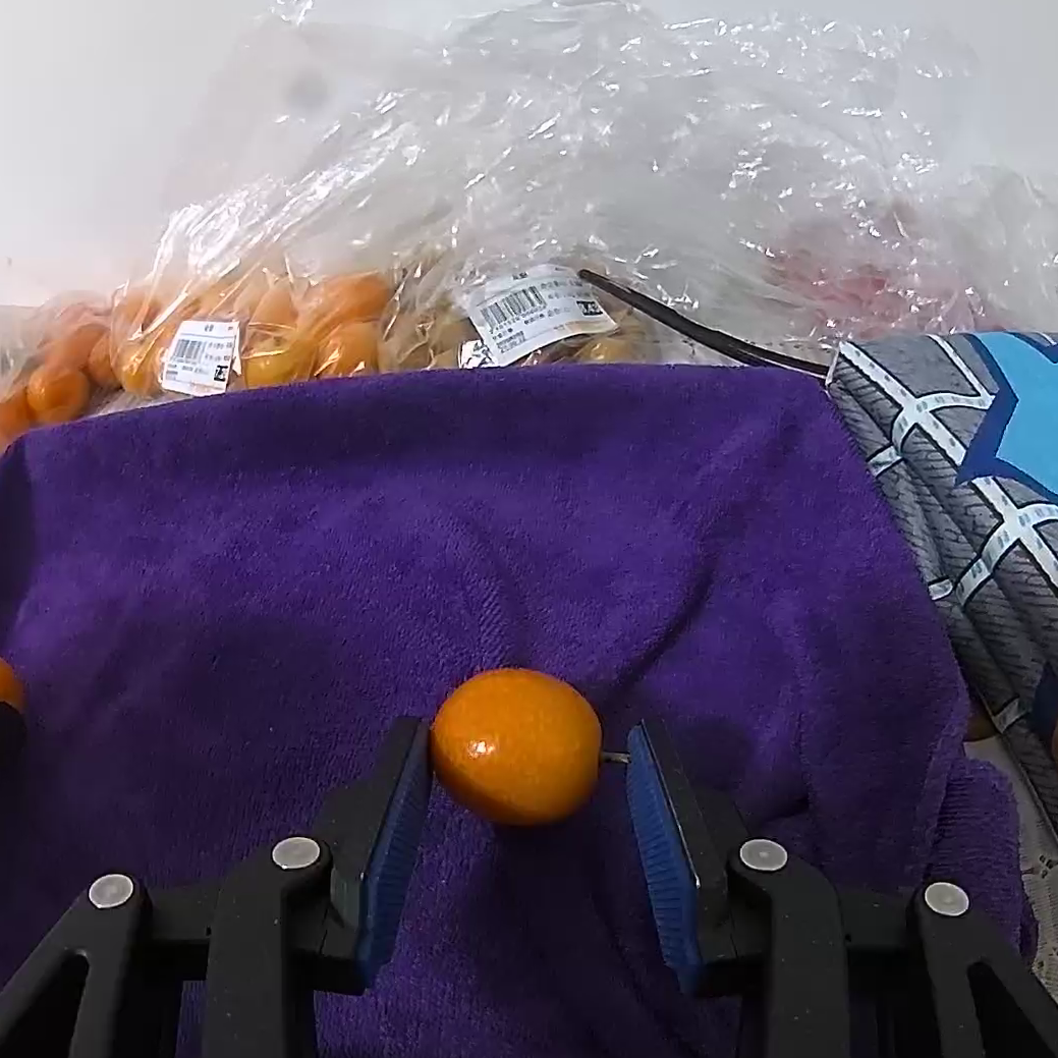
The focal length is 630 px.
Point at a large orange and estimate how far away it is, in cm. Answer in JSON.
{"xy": [514, 735], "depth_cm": 10.9}
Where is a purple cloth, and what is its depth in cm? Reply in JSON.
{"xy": [214, 593], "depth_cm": 18.2}
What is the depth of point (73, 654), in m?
0.169
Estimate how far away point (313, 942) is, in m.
0.066
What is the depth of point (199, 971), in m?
0.064
